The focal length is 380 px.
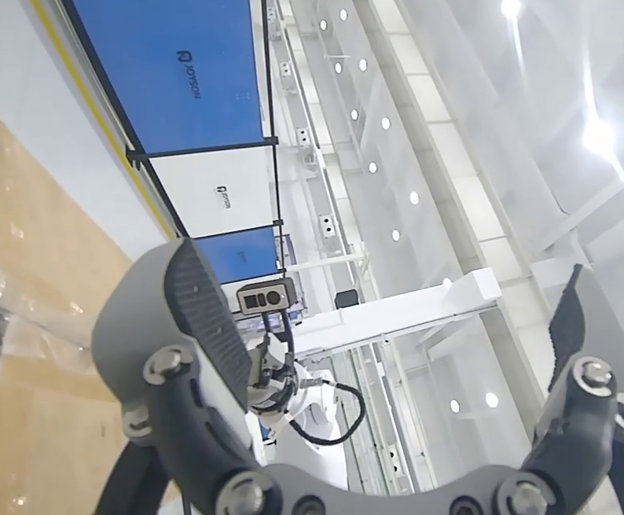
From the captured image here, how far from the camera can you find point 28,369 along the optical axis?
223 millimetres

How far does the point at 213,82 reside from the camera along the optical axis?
9.305 ft

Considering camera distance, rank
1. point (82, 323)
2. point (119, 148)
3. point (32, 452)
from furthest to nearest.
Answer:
point (119, 148) > point (82, 323) > point (32, 452)

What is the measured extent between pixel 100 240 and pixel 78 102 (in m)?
2.608

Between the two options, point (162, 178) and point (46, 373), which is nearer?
point (46, 373)

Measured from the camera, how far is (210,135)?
331.8cm

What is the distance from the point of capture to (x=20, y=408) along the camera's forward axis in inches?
8.35

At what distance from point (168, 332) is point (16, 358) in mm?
180

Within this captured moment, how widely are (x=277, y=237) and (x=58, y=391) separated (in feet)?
16.216

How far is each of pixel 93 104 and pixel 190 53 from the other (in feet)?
2.353

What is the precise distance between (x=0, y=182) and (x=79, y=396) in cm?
13.8

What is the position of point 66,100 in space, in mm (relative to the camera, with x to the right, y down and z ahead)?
(-1372, -882, 2316)

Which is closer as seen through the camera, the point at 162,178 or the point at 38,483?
the point at 38,483

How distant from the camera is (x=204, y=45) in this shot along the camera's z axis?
256.8 centimetres

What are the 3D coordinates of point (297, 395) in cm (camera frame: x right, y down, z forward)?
(-1.8, 17.4, 48.6)

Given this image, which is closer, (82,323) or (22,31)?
(82,323)

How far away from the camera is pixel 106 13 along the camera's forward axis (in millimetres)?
2294

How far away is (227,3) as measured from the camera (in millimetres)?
2340

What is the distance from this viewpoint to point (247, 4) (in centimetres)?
235.9

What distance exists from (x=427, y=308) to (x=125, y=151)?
4040mm

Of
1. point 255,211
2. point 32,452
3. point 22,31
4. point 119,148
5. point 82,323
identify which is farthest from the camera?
point 255,211

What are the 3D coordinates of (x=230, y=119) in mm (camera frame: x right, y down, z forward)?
(-654, -1124, 3183)

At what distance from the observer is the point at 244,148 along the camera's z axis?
351.6 centimetres
